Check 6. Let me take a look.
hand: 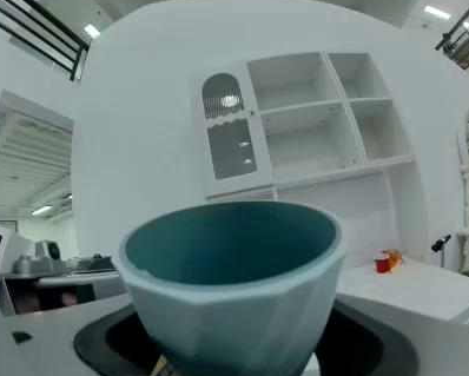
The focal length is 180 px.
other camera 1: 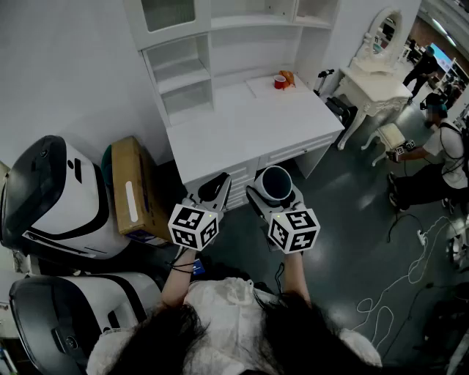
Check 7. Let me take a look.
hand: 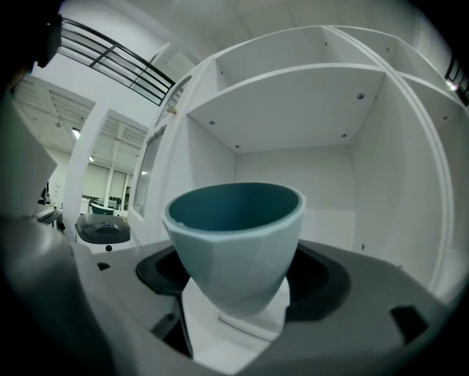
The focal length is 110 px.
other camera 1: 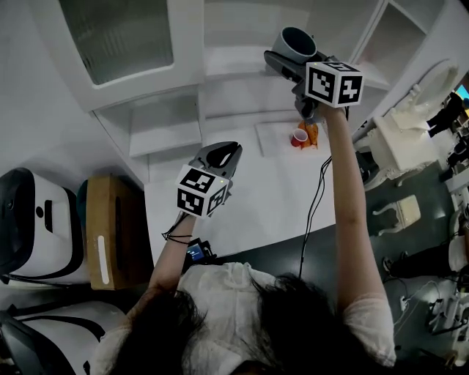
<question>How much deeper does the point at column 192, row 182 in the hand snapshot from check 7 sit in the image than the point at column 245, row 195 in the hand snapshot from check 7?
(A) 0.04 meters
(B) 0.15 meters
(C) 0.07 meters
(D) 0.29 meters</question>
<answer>B</answer>
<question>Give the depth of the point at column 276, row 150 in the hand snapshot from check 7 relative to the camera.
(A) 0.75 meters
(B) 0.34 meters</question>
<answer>B</answer>
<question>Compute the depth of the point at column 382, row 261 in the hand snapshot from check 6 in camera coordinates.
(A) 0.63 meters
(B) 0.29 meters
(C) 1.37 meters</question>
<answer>A</answer>
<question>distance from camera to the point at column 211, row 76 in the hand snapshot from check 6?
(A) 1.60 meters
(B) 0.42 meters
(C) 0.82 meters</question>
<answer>C</answer>
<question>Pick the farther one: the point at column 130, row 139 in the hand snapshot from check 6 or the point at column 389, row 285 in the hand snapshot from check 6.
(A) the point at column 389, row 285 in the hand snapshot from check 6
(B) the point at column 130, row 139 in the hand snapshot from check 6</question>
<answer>B</answer>
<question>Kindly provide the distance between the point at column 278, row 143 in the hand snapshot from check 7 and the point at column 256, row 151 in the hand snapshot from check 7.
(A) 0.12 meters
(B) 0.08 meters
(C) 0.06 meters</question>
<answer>B</answer>
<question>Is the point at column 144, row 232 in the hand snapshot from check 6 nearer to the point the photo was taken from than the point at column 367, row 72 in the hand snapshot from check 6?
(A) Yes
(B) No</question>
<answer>A</answer>
